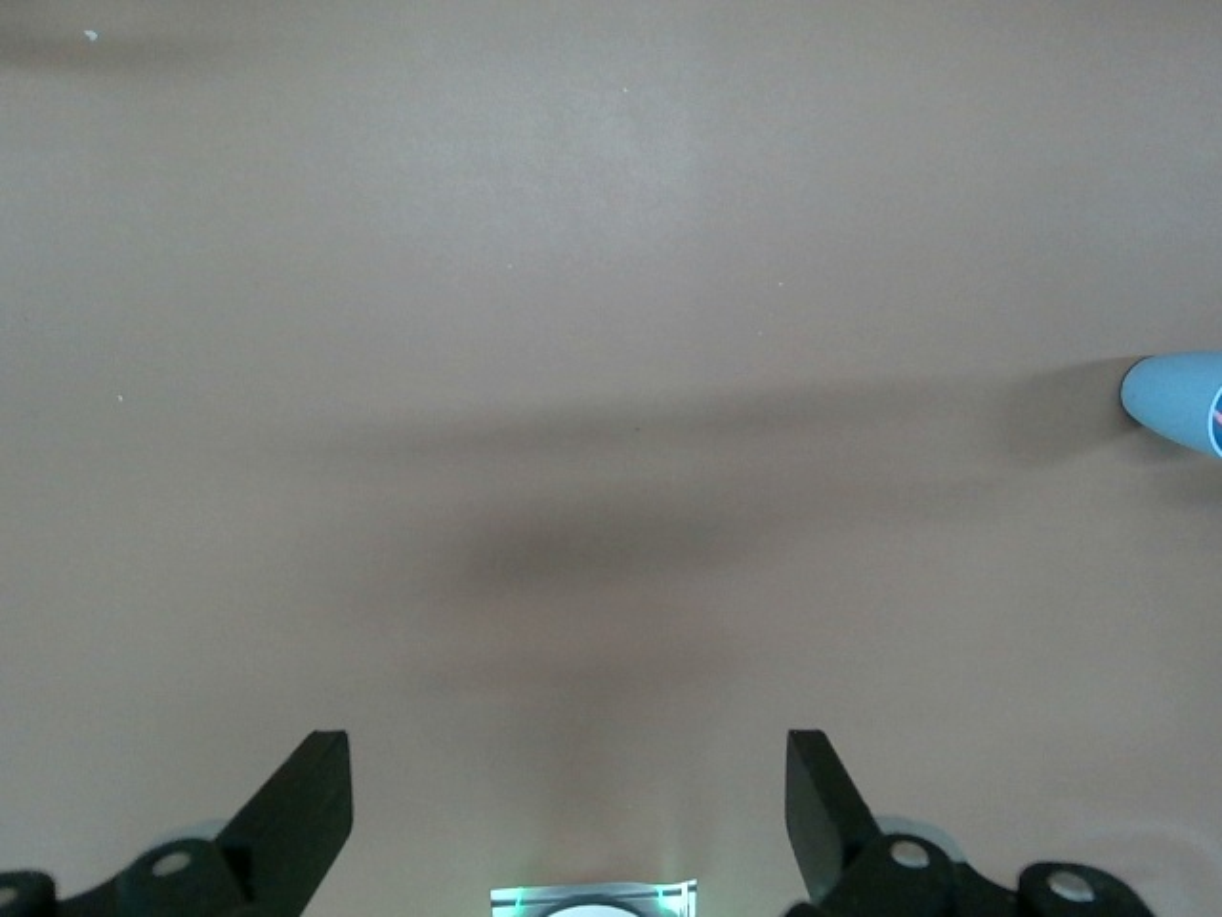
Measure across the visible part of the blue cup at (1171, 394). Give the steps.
Physical size ≈ 6.3 cm
Edge pixels: (1171, 356), (1171, 440)
Size in pixels = 440 - 356 = 84 px
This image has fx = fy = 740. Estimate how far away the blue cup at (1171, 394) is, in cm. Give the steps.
Distance = focal length · physical size / size in pixels = 740 · 6.3 / 84 = 55.5 cm
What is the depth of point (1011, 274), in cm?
54.9
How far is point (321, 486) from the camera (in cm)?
57.5
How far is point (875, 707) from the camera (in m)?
0.656
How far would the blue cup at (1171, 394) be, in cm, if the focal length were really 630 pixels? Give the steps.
Distance = focal length · physical size / size in pixels = 630 · 6.3 / 84 = 47.2 cm
